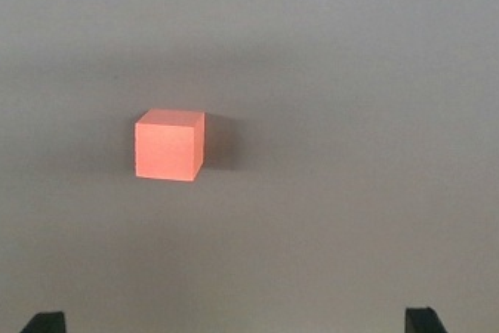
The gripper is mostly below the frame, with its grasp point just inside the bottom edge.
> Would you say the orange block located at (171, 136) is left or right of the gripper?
Should be left.
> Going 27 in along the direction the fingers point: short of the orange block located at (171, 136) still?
no
